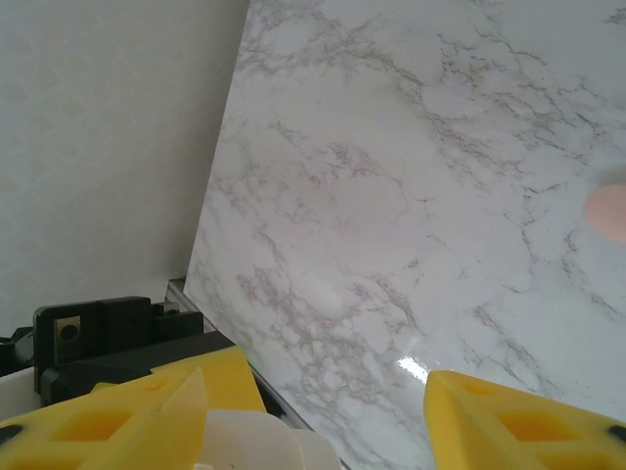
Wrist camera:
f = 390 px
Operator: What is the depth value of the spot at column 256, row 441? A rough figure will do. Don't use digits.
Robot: nine centimetres
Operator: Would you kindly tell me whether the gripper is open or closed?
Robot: The gripper is open, with its two yellow fingers apart.
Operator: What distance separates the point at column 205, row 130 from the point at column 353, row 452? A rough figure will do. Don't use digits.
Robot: sixty-two centimetres
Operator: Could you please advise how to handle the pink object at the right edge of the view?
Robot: Bring it fully into view first, then grasp gently.
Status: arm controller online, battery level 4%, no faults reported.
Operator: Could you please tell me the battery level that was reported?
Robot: 4%
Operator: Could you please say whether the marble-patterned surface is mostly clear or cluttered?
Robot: Mostly clear.
